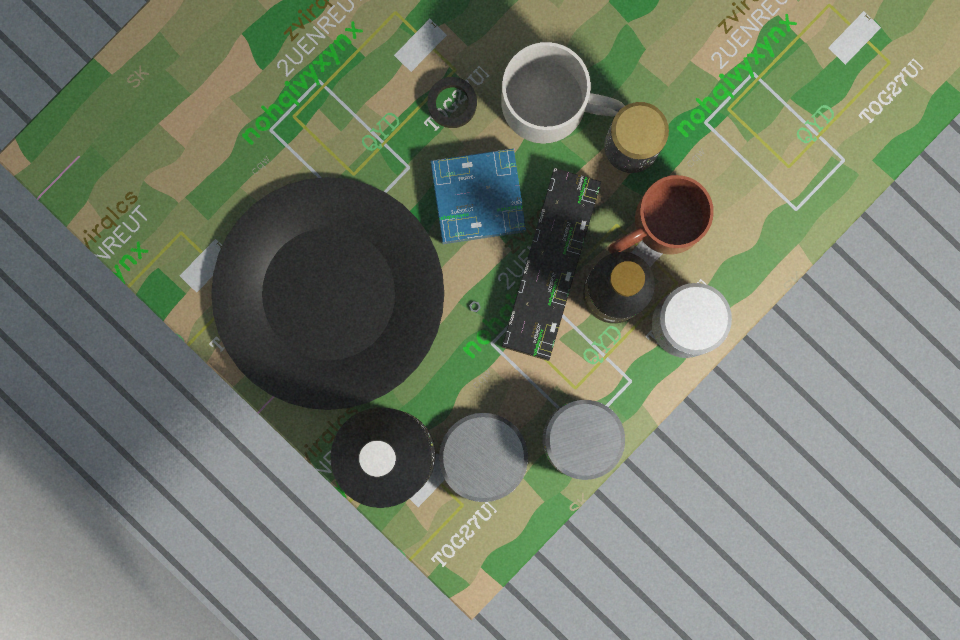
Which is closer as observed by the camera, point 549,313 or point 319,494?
point 549,313

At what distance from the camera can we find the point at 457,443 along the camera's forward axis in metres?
2.39

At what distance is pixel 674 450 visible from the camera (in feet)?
10.97

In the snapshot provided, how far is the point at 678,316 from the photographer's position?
2.31 metres

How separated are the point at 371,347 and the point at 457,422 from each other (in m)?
0.11

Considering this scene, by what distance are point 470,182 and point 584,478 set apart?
310mm

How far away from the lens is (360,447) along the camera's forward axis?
214.7cm

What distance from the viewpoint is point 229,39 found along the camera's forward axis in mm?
2446

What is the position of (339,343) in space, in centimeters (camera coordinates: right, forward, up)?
(-13.6, 242.9, -2.3)

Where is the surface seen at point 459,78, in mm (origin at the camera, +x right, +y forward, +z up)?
(-20, 2425, 233)

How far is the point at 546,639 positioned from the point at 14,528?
0.90m

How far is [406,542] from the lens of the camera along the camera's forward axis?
2.42 m

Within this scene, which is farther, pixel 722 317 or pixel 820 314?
pixel 820 314

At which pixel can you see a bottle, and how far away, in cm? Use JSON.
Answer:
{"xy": [382, 457], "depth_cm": 211.7}

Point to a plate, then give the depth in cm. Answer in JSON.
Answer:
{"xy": [327, 293], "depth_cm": 243.1}

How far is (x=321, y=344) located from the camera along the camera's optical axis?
2.43m

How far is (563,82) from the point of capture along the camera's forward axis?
96.06 inches

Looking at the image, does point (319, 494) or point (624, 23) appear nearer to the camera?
point (624, 23)

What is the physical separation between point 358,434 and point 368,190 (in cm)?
34.3
